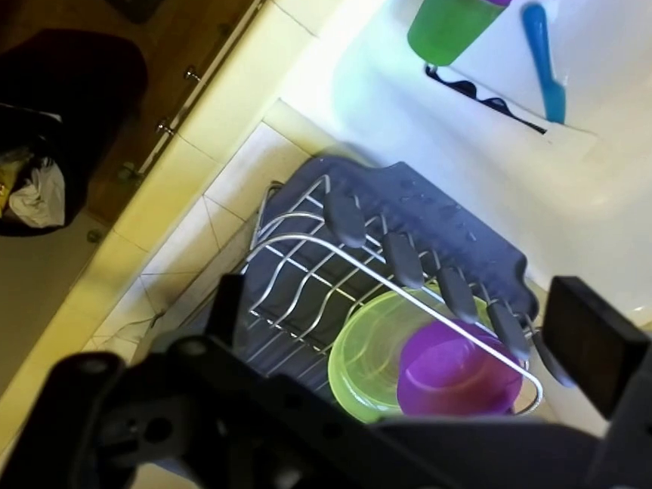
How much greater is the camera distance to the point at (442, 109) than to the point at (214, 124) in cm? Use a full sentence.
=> Taking the point at (214, 124) as the reference, the point at (442, 109) is farther away by 16.7 cm.
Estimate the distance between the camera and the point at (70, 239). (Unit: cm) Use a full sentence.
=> The z-distance from the camera to the point at (70, 239) is 128.1 cm.
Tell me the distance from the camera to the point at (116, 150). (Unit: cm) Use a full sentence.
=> The camera is separated from the point at (116, 150) by 154.1 cm.
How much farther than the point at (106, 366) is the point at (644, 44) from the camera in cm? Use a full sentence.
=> The additional distance from the camera to the point at (644, 44), beyond the point at (106, 366), is 49.3 cm.
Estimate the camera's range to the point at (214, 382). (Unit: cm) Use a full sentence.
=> The point at (214, 382) sits 10.2 cm from the camera.
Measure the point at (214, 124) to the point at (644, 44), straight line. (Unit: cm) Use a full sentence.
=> The point at (214, 124) and the point at (644, 44) are 45.4 cm apart.
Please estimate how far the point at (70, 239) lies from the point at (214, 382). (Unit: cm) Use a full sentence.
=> The distance separating the point at (70, 239) and the point at (214, 382) is roughly 131.7 cm.
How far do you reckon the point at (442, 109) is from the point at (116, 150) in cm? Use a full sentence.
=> A straight line from the point at (442, 109) to the point at (116, 150) would be 115.2 cm long.
